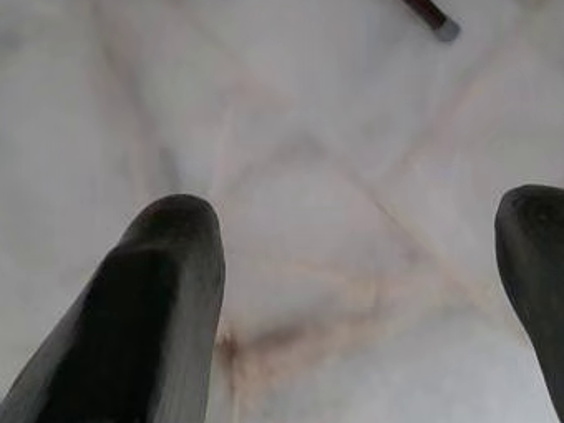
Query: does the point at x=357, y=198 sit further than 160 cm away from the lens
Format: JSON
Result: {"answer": false}
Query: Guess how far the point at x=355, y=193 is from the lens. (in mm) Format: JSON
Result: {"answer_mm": 718}
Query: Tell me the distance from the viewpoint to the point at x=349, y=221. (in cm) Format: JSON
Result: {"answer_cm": 71.0}
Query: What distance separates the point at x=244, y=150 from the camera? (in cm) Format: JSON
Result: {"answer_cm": 73.9}
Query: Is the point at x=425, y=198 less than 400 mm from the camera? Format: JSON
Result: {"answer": false}
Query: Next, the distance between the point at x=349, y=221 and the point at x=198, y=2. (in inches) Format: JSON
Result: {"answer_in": 12.8}
